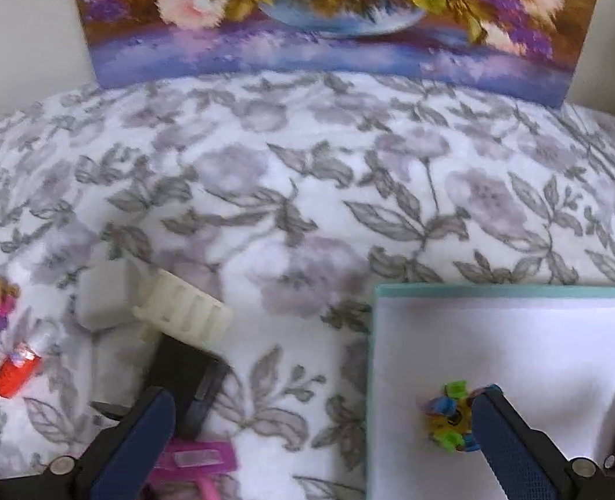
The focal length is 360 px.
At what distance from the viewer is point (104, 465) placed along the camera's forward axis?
0.202ft

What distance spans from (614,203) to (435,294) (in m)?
0.263

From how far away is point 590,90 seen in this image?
1.165 feet

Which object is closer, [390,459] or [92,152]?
[390,459]

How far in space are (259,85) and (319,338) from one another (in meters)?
0.274

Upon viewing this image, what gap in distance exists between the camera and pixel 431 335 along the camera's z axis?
0.685 ft

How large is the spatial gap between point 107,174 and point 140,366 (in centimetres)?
19.3

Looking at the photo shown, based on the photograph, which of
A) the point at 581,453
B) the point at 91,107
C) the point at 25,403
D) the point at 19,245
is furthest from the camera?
the point at 91,107

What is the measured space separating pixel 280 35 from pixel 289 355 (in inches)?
12.57

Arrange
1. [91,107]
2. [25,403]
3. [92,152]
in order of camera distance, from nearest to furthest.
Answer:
[25,403]
[92,152]
[91,107]

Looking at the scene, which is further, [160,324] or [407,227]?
[407,227]

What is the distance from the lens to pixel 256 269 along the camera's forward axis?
23.8 centimetres

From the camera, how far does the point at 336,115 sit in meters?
0.318

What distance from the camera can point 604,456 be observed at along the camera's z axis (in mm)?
153

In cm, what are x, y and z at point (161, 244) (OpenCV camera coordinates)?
(-10.9, -0.6, 25.1)

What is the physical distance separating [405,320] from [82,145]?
36.7 centimetres

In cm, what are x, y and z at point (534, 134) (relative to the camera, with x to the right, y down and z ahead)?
(24.0, -13.0, 31.3)

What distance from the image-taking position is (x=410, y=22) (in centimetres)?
30.5

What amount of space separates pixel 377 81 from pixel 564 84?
232 millimetres

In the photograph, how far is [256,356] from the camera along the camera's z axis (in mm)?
209

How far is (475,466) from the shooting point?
165 millimetres

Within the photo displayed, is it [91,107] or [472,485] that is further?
[91,107]

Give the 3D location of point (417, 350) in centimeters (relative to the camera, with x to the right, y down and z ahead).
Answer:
(6.7, 6.1, 20.5)
